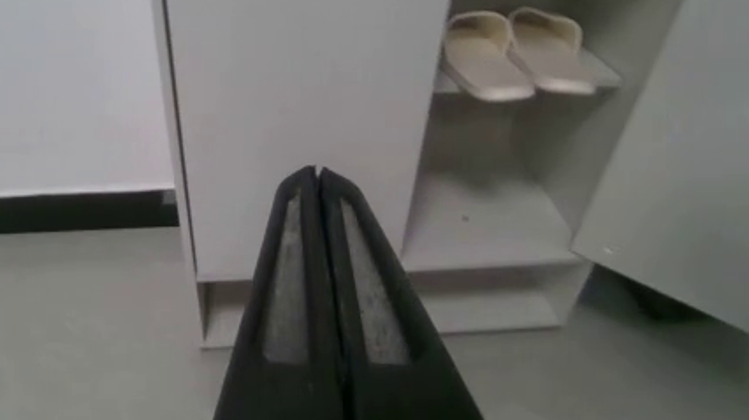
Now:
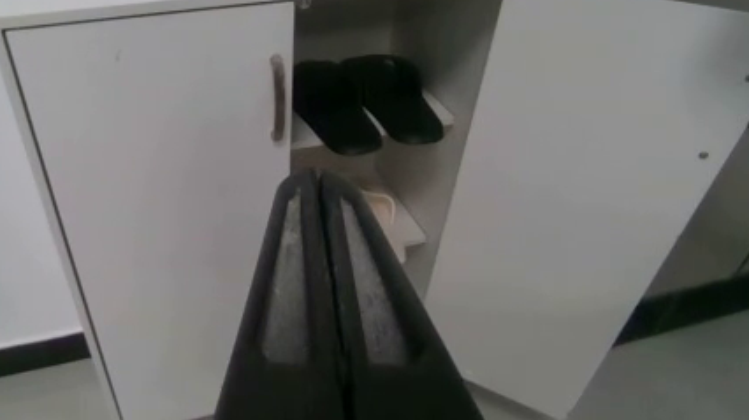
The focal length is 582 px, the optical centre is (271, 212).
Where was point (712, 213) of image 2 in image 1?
out of view
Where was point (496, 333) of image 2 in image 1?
[714, 204]
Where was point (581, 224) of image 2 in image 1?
out of view
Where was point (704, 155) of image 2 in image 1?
out of view
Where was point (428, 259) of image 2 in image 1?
[623, 94]
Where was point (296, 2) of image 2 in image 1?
out of view
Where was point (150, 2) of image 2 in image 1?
out of view
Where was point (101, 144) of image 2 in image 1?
out of view
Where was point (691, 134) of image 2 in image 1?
out of view
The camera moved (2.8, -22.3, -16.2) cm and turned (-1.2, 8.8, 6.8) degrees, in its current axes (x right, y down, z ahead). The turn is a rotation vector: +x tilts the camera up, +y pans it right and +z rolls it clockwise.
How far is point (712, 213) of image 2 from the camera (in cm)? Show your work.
Match in image 1: out of view, so can't triangulate
Estimated depth ≈ 86.7 cm
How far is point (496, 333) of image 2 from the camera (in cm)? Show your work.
Match in image 1: (714, 204)
Lens distortion: small
With the camera's turn undone = (714, 204) rotated by (1.2, -8.8, -6.8) degrees = (583, 151)
Parallax in y = 151 - 333 = -182 px
Pixels from centre = 151 - 212 = -61 px
Depth = (focal length · move down - pixels from centre · move ahead) / parallax = (582 · (-22.3) - (-61) · (-16.2)) / (-182) = (-12978.6 - 988.2) / (-182) = -13966.8 / (-182) = 76.7 cm
